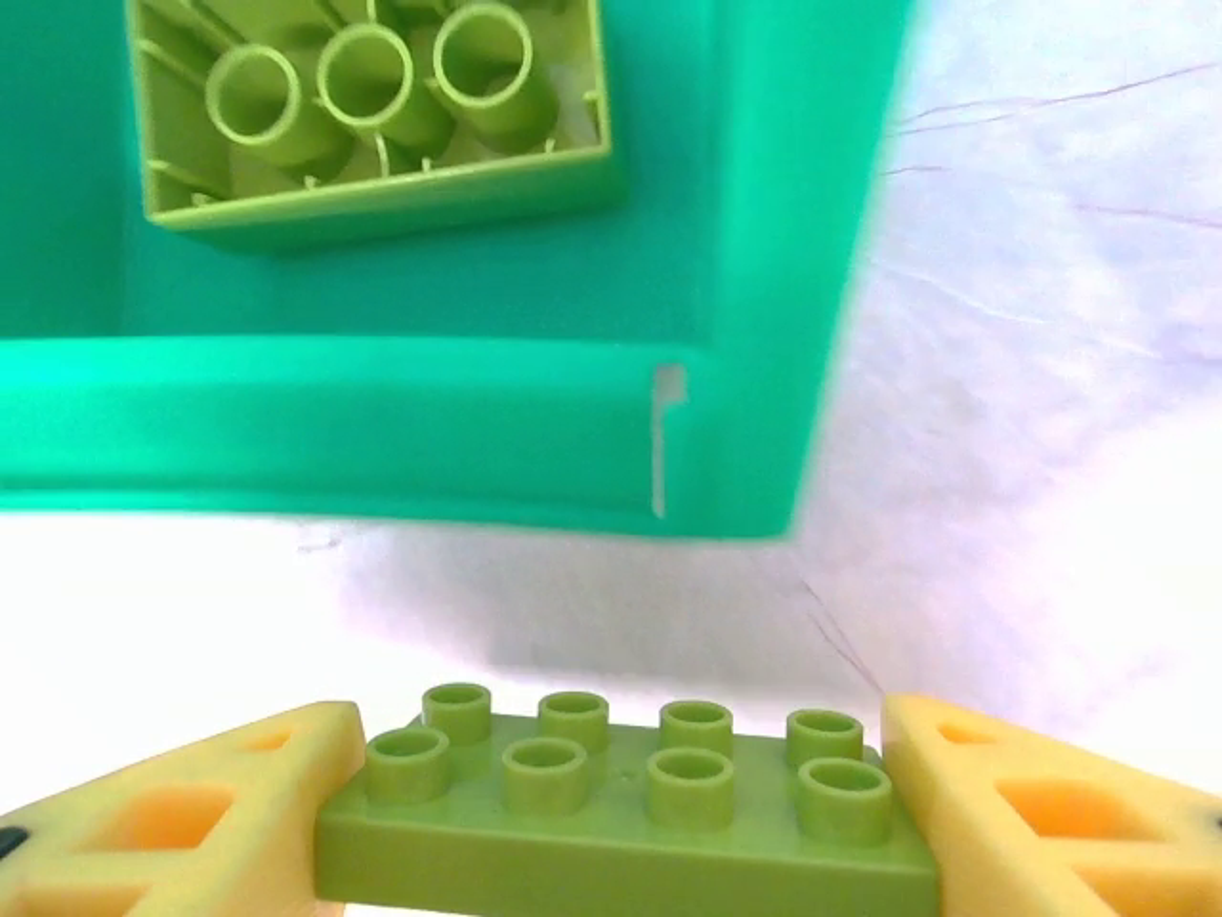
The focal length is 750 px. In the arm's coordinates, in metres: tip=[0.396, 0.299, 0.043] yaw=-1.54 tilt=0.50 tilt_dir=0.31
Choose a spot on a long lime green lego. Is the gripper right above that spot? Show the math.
Long lime green lego: at (623, 812)
Spot straight below the gripper: (614, 744)
Offset right in the image ≈ 0.005 m
Offset up in the image ≈ 0.002 m
Image right, in the arm's axes = (cos(yaw), sin(yaw)) = (cos(-1.54), sin(-1.54)) = (0.031, -1.000)
Image up, in the arm's axes = (-sin(yaw), cos(yaw)) = (1.000, 0.031)
Move = offset right · image right + offset up · image up = 0.005 · (0.031, -1.000) + 0.002 · (1.000, 0.031) = (0.002, -0.005) m
New position = tip + move = (0.396, 0.299) + (0.002, -0.005) = (0.398, 0.294) m
Length of the move = √(0.002² + (-0.005)²) = 0.005 m
Lined up (within 0.02 m)? 0.005 < 0.02, so yes
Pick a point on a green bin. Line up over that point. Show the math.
Green bin: at (382, 423)
Spot straight below the gripper: (614, 744)
Offset right in the image ≈ -0.022 m
Offset up in the image ≈ 0.039 m
Image right, in the arm's axes = (cos(yaw), sin(yaw)) = (cos(-1.54), sin(-1.54)) = (0.031, -1.000)
Image up, in the arm's axes = (-sin(yaw), cos(yaw)) = (1.000, 0.031)
Move = offset right · image right + offset up · image up = -0.022 · (0.031, -1.000) + 0.039 · (1.000, 0.031) = (0.038, 0.023) m
New position = tip + move = (0.396, 0.299) + (0.038, 0.023) = (0.434, 0.322) m
Length of the move = √(0.038² + 0.023²) = 0.044 m
Lined up already (within 0.02 m)? 0.044 ≥ 0.02, so no
